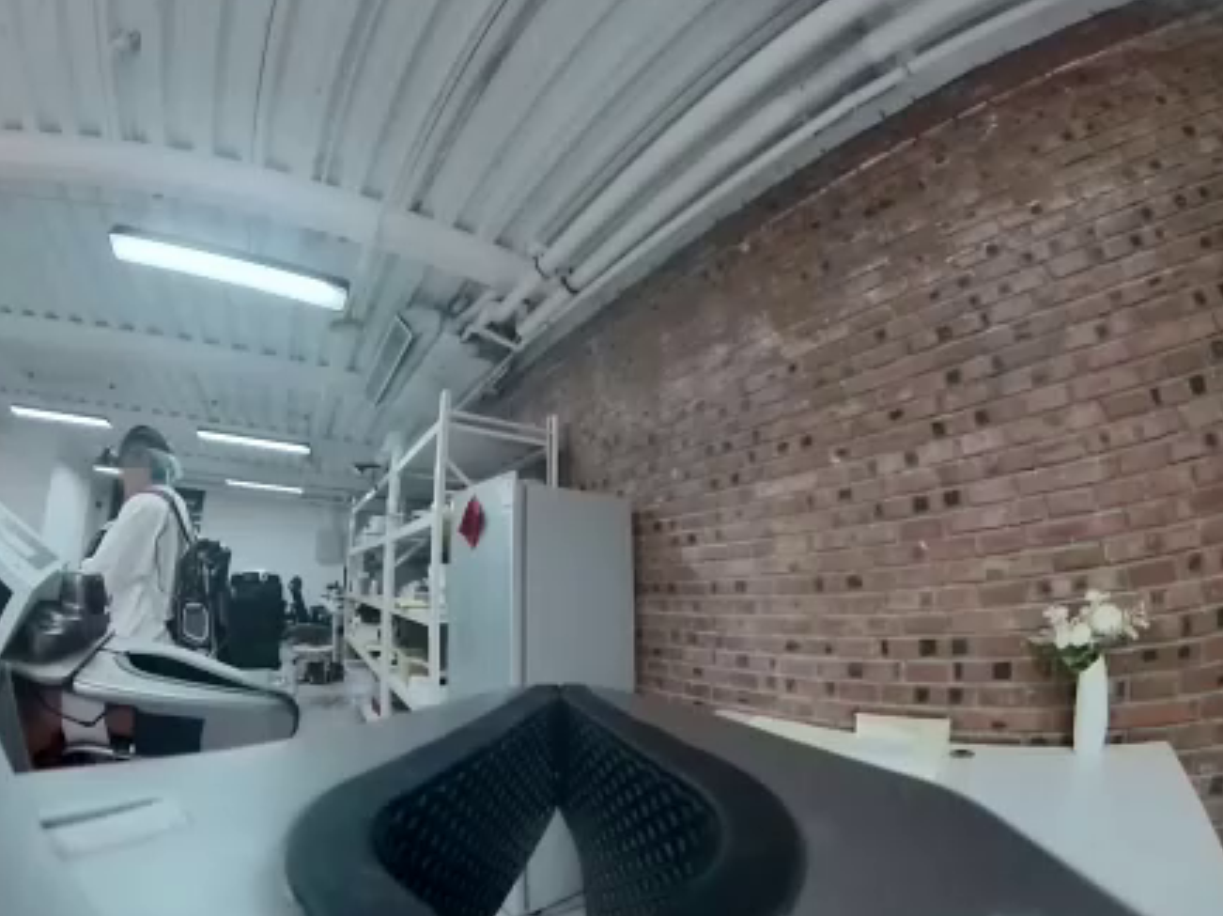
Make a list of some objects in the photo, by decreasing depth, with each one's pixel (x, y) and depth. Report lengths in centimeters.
1. white metal shelving rack: [407, 520]; 239.2 cm
2. white cabinet: [545, 590]; 136.1 cm

